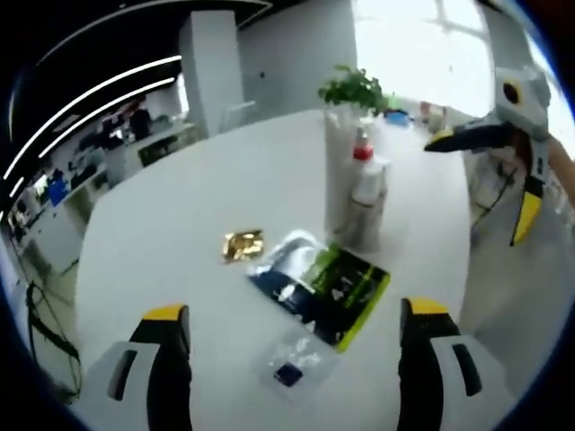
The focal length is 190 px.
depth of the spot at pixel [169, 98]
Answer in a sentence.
The spot at pixel [169, 98] appears at a camera distance of 3.135 m.
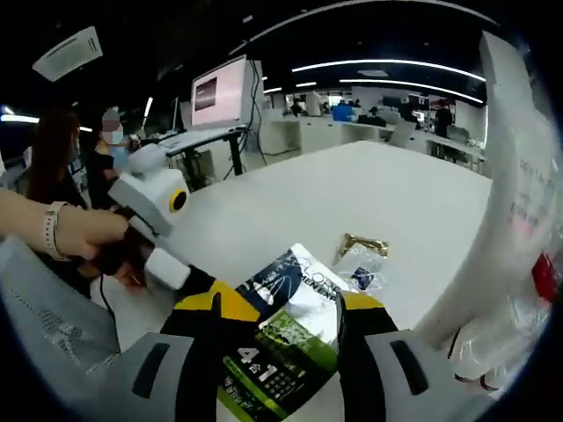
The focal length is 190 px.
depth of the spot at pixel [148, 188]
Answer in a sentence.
The spot at pixel [148, 188] appears at a camera distance of 0.134 m.
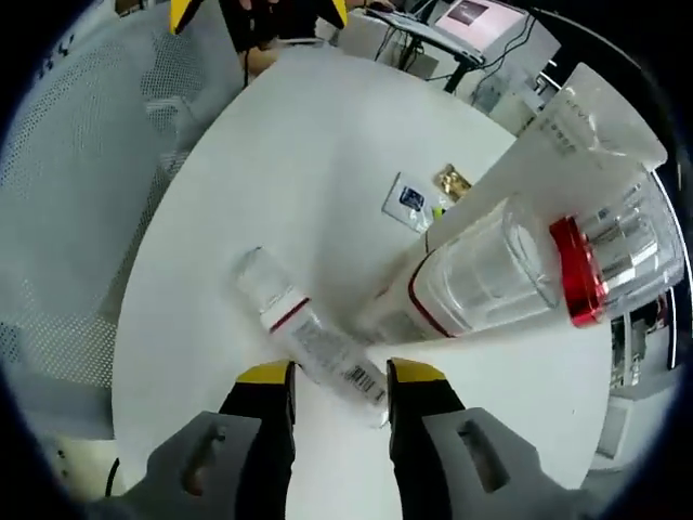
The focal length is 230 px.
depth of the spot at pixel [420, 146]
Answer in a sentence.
The spot at pixel [420, 146] appears at a camera distance of 0.254 m.
